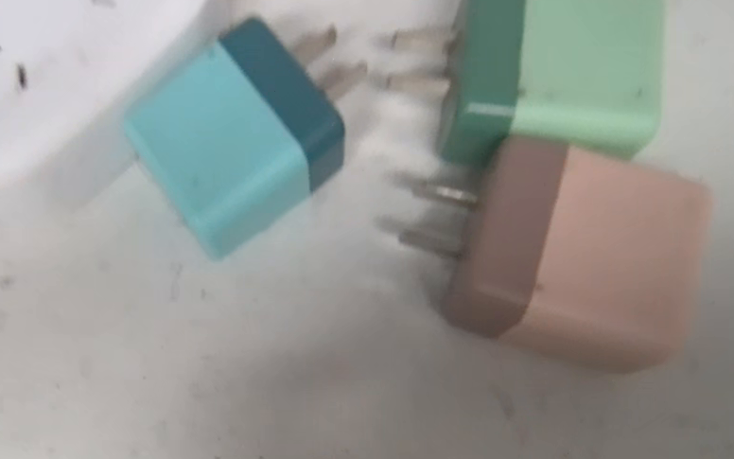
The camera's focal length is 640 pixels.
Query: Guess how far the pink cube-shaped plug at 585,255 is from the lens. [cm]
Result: 15.6 centimeters.
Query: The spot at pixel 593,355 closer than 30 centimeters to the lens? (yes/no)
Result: Yes.
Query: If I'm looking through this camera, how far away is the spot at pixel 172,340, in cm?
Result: 16.7 centimeters.
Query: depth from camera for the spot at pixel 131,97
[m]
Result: 0.163 meters.
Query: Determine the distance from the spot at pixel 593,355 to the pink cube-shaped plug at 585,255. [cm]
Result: 2.2 centimeters.
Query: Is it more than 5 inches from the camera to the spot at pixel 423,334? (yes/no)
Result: Yes.
